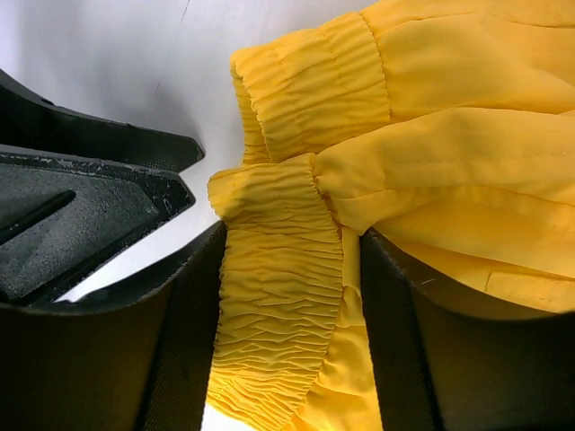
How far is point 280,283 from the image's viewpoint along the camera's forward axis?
0.127m

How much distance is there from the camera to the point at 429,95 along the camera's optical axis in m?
0.126

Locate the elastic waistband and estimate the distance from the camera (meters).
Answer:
(278,295), 0.127 meters

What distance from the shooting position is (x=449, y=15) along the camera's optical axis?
122mm

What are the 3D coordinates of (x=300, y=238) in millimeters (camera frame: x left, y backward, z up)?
(-3, -131, -8)

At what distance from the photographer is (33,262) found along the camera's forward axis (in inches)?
4.47

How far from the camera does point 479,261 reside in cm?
13.2

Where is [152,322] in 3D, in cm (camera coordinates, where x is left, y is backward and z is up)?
(2.8, -7.1, -2.1)

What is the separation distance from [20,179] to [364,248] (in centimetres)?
11.4

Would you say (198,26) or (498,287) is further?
(198,26)

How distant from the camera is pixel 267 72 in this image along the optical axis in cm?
12.7

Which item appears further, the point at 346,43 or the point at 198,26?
the point at 198,26

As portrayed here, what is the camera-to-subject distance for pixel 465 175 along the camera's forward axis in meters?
0.119

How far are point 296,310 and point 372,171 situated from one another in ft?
0.186

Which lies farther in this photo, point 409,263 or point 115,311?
point 409,263

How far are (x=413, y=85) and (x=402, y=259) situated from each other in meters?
0.067

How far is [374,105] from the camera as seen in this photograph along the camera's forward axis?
0.129 meters

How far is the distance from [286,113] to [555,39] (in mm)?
100
